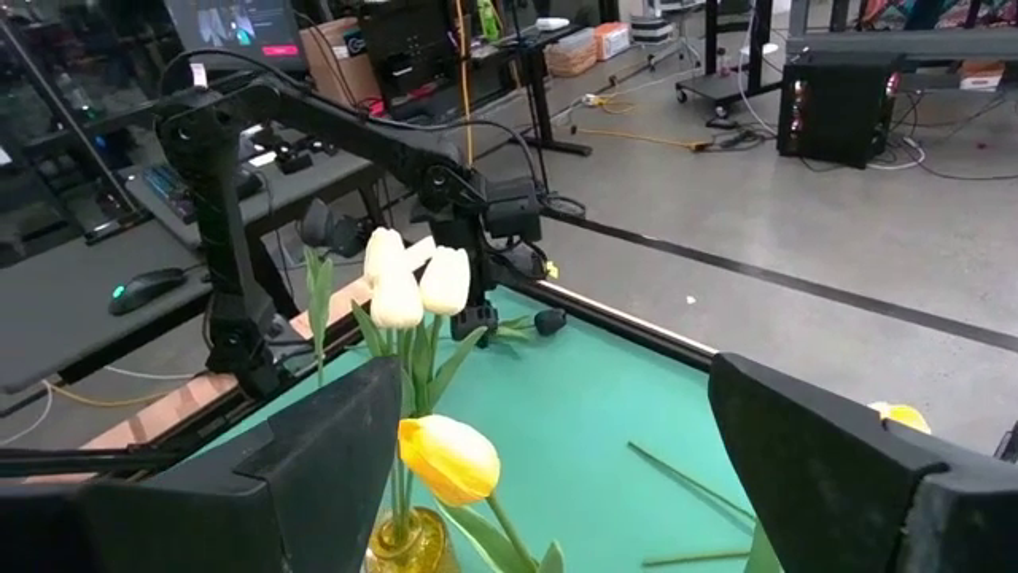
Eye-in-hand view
What's the depth to the yellow tulip at (447, 452)? Give it in inches.
8.2 in.
What's the depth to the long green leaf at (447, 371)? Give it in inches.
14.6 in.
I'd like to know the width of the yellow tulip at (447, 452). Give it in inches.
1.1 in.
